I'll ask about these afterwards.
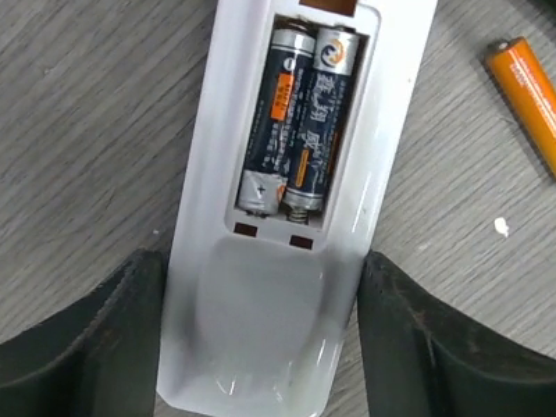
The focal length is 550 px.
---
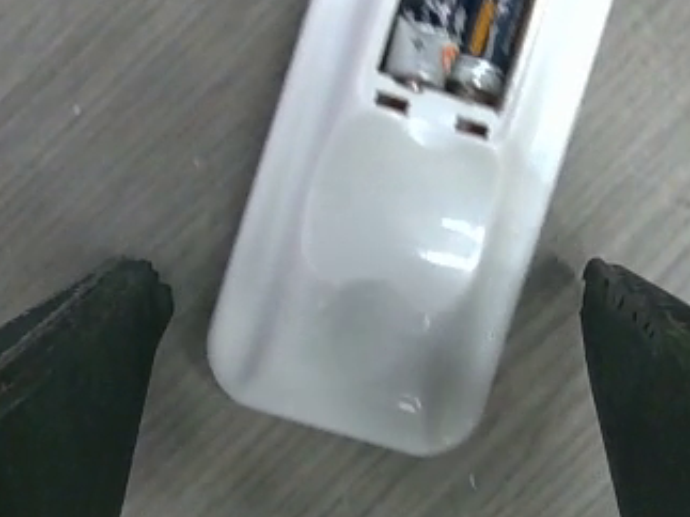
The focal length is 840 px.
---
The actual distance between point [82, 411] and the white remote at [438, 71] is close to 7.3 cm.
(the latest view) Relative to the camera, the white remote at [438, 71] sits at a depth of 13.4 cm.
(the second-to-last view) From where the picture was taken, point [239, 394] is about 14.3 cm away.
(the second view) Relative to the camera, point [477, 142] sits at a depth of 13.7 cm.
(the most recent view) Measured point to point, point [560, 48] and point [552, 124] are 1.3 cm apart.
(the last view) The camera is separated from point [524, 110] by 13.6 cm.
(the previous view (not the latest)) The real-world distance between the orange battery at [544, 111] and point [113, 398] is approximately 11.9 cm.
